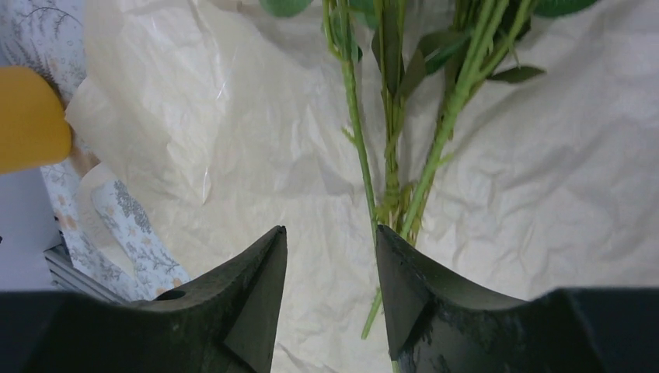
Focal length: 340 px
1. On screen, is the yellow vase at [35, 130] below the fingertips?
Nope.
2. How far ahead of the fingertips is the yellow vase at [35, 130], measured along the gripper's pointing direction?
8.4 inches in the pointing direction.
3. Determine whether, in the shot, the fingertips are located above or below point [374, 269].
The fingertips appear above point [374, 269] in the shot.
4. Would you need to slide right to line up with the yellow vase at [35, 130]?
nope
